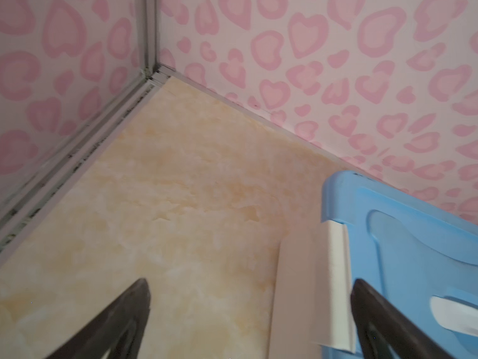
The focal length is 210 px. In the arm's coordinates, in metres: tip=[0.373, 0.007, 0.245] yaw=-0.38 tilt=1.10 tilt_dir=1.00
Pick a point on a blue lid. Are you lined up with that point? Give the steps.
Blue lid: pixel (422, 255)
Where the gripper would land if it went straight down: (185, 314)
Error right in the picture ≈ 0.222 m
Error up in the picture ≈ 0.045 m
Picture right, in the arm's axes = (cos(yaw), sin(yaw)) = (cos(-0.38), sin(-0.38)) = (0.929, -0.371)
Picture up, in the arm's axes = (-sin(yaw), cos(yaw)) = (0.371, 0.929)
Move = error right × picture right + error up × picture up = 0.222 × (0.929, -0.371) + 0.045 × (0.371, 0.929) = (0.223, -0.041) m
New position = tip + move = (0.373, 0.007) + (0.223, -0.041) = (0.596, -0.034) m
Length of the move = √(0.223² + (-0.041)²) = 0.227 m
Lined up (within 0.02 m)? 0.227 ≥ 0.02, so no
